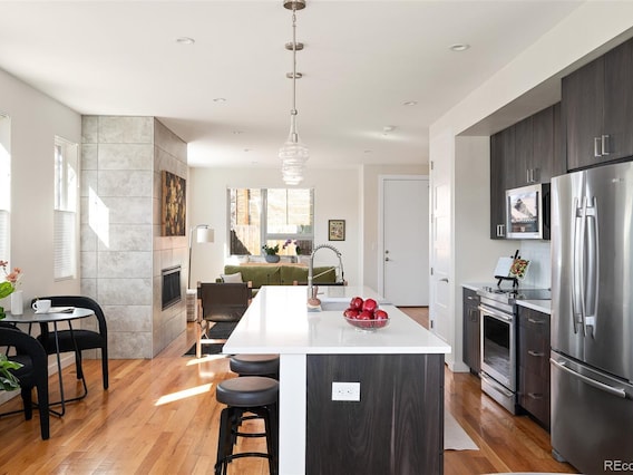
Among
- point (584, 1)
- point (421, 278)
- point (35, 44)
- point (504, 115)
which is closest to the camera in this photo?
point (584, 1)

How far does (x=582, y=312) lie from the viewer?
270 cm

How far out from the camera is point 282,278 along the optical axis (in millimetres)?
9113

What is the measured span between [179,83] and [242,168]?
220 inches

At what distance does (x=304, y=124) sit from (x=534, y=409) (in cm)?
379

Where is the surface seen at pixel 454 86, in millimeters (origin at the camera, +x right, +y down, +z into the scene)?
(1150, -1261, 4375)

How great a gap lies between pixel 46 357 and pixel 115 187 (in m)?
2.46

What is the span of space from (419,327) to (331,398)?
74 cm

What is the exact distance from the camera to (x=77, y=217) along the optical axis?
18.1ft

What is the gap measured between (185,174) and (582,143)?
5.31m

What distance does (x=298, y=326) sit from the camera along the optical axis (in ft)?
9.12

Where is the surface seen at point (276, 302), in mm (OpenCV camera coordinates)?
(-284, 469, 3777)

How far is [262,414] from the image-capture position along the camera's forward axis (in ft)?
8.09

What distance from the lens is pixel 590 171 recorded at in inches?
104

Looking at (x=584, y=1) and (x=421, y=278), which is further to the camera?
(x=421, y=278)

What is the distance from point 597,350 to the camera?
8.55 feet

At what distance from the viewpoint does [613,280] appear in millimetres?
2468

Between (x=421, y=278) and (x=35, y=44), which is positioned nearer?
(x=35, y=44)

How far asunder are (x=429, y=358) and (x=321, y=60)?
7.63ft

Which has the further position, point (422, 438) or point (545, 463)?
point (545, 463)

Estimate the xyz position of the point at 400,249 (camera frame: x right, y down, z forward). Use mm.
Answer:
(1461, 203, 9100)

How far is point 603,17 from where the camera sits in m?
2.58

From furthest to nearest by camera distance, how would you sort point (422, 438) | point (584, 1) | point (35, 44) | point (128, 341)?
1. point (128, 341)
2. point (35, 44)
3. point (584, 1)
4. point (422, 438)
